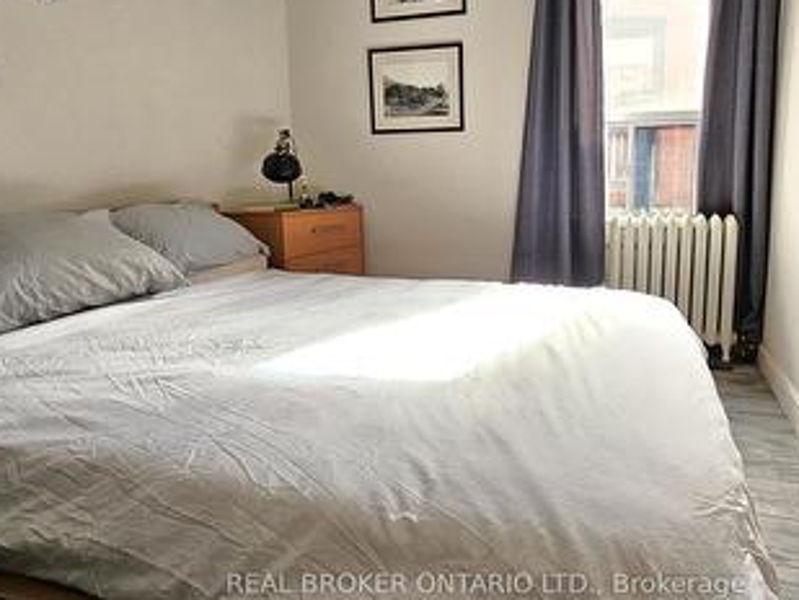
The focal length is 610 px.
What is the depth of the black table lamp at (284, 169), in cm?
298.6
